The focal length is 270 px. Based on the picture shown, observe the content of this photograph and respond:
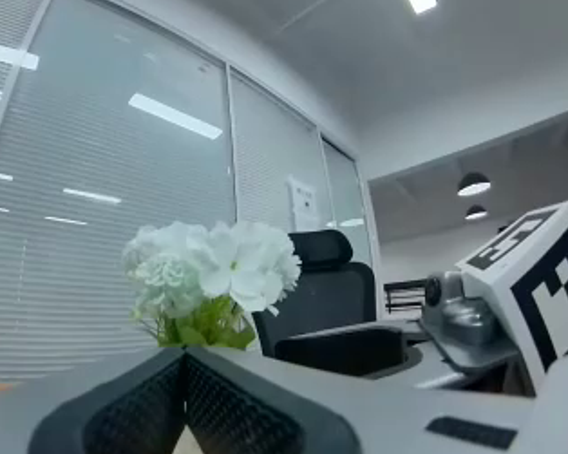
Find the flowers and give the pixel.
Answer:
(214,274)

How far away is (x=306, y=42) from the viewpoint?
2.691m

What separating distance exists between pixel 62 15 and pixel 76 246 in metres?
1.014

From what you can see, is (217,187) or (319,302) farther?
(217,187)

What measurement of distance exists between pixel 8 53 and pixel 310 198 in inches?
73.01

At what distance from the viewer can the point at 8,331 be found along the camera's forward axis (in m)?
0.468

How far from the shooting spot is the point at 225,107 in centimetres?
141.1

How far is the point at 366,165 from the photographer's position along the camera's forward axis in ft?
10.276

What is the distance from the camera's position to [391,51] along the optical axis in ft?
9.772

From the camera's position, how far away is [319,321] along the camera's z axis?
1.013 meters

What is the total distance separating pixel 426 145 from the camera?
2.864 meters

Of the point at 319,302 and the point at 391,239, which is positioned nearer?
the point at 319,302

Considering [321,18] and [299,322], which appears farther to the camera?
[321,18]

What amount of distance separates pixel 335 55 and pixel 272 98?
1.627m

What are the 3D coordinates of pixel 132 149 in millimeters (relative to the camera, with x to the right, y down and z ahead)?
(-556, -300, 899)

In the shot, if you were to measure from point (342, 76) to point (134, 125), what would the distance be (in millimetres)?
3051

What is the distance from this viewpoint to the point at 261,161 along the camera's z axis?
1.568 meters

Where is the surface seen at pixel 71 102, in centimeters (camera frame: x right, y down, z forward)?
(-72.2, -45.5, 70.5)
